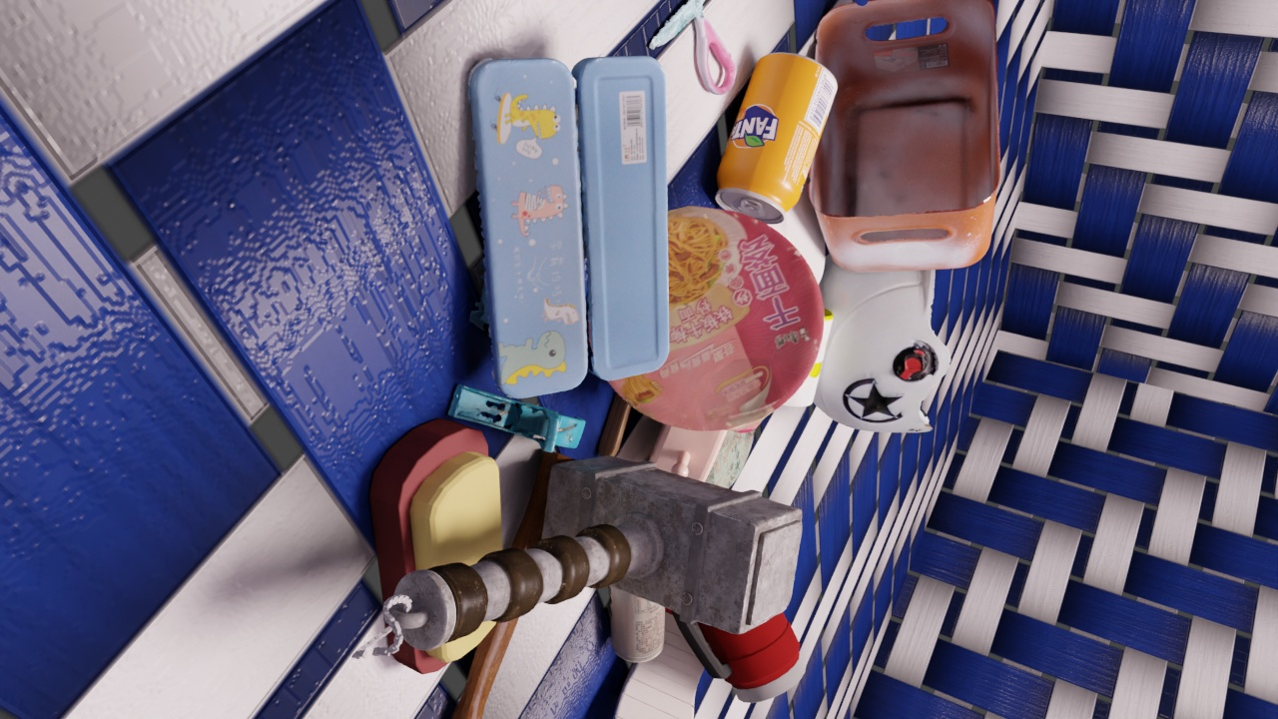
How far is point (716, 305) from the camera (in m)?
0.686
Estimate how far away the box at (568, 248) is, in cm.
57.3
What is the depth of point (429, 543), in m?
0.569
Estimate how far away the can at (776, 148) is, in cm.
84.5
